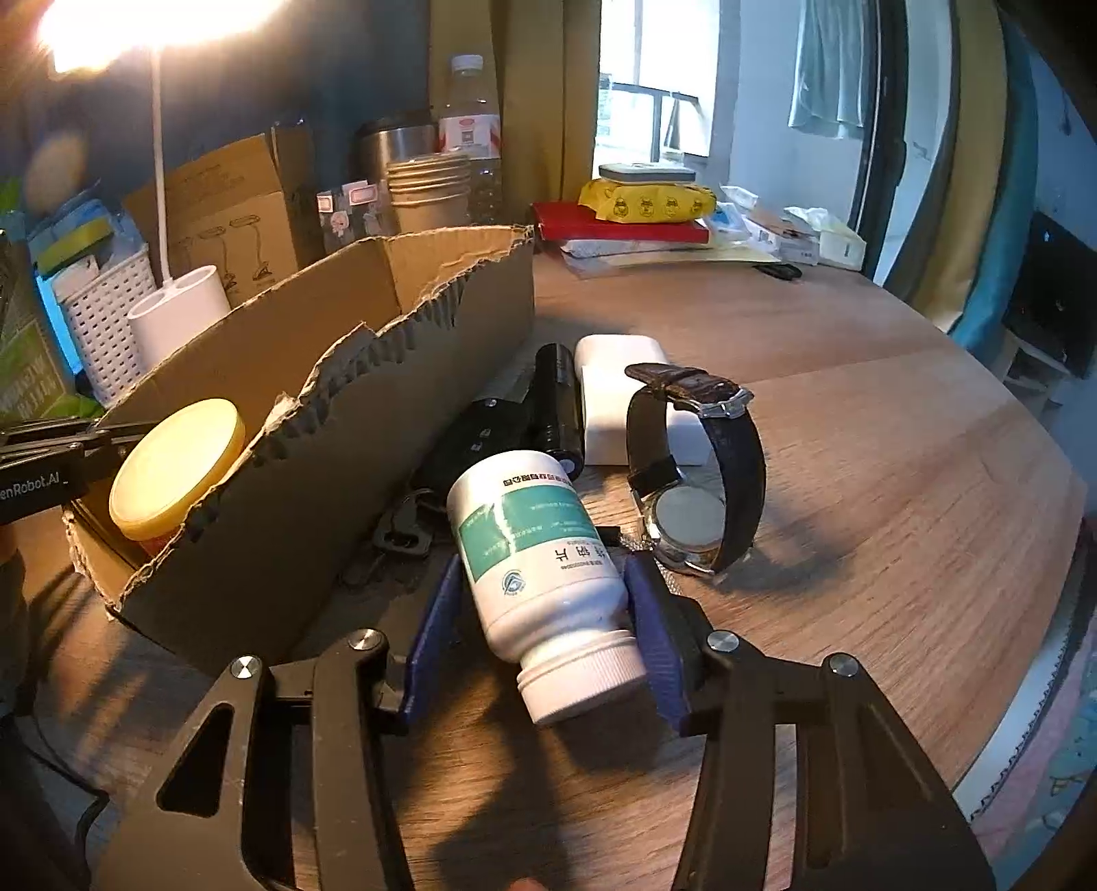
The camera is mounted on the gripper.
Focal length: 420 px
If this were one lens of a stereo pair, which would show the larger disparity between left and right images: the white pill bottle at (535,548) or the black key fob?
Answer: The white pill bottle.
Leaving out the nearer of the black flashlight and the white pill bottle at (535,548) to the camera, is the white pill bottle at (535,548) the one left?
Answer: No.
